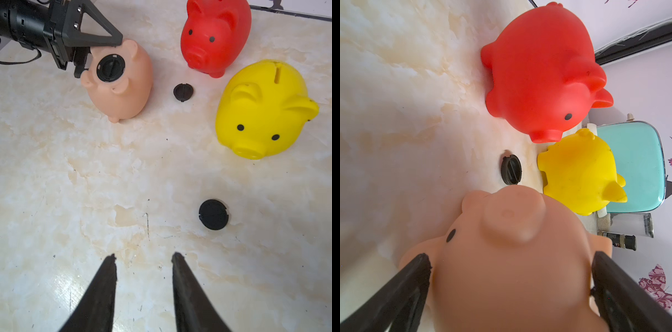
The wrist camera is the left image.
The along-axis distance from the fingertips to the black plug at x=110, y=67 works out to 24 centimeters.
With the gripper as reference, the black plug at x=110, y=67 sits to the left.
